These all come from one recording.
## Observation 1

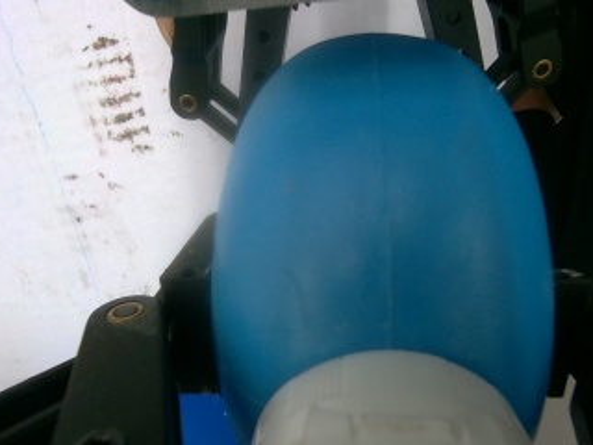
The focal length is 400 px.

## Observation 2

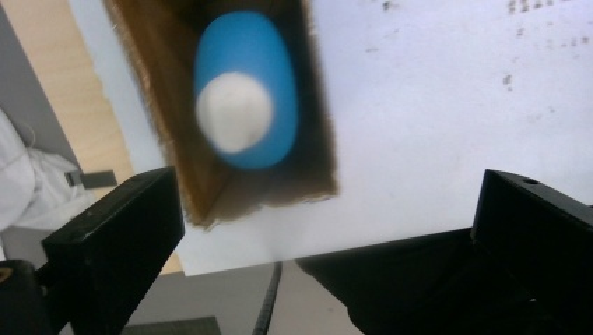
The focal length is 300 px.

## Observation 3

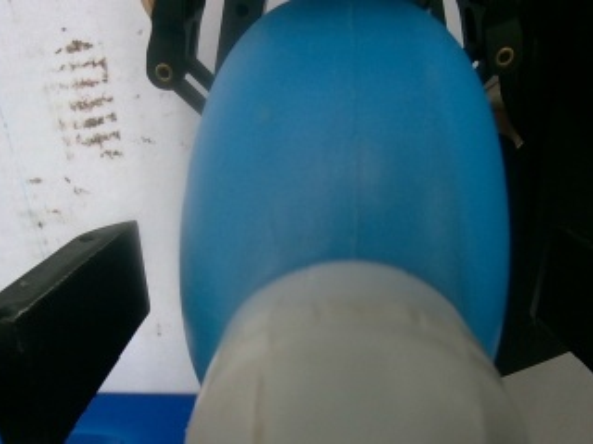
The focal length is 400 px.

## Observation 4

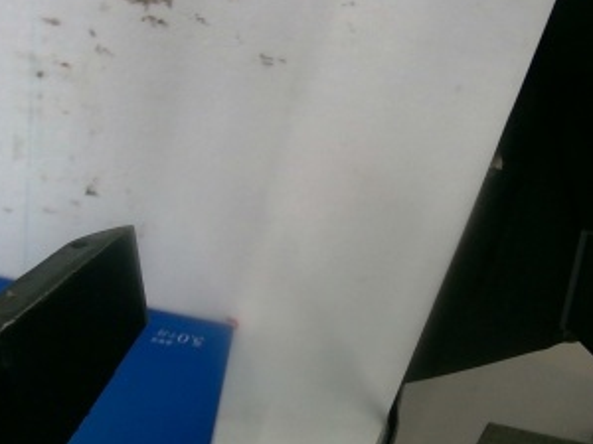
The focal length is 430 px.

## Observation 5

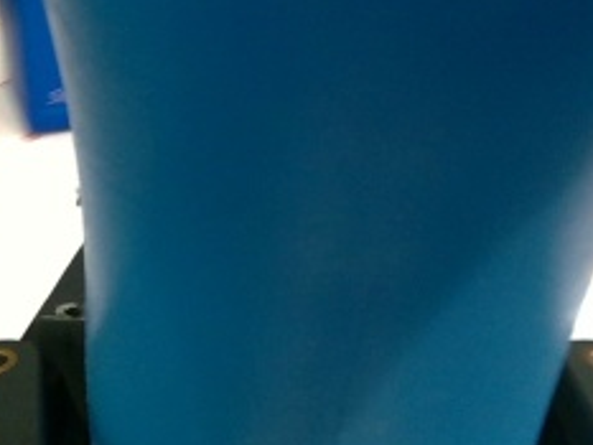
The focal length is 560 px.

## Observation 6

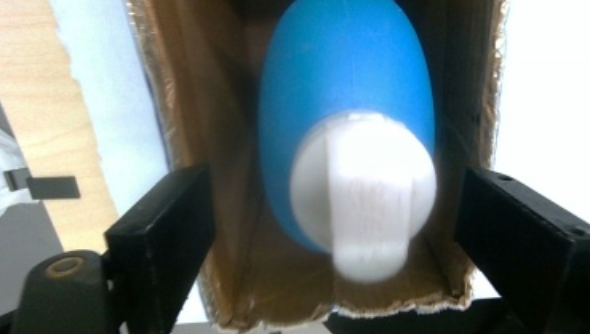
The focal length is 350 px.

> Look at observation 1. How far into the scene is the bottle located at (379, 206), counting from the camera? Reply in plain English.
6.5 centimetres from the camera.
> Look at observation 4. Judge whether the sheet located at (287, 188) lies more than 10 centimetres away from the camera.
Yes
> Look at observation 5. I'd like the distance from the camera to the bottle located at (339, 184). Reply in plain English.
Looks like 4.6 centimetres.
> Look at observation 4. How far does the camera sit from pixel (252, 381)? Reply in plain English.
34.6 centimetres or so.
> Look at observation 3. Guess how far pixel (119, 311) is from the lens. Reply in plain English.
The depth is 8.8 centimetres.
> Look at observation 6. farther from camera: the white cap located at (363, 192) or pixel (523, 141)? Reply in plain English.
My answer is pixel (523, 141).
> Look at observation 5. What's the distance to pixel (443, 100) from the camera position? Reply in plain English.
That's 4.3 centimetres.
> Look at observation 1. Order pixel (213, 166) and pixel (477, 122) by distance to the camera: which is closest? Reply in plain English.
Looks like pixel (477, 122).
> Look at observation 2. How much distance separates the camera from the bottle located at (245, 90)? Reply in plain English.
The depth is 12.8 centimetres.
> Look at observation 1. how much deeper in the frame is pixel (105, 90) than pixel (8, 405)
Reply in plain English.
by 19.6 centimetres
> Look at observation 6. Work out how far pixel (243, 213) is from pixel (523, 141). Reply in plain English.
I get 22.9 centimetres.
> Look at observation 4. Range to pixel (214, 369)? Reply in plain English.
The depth is 27.5 centimetres.
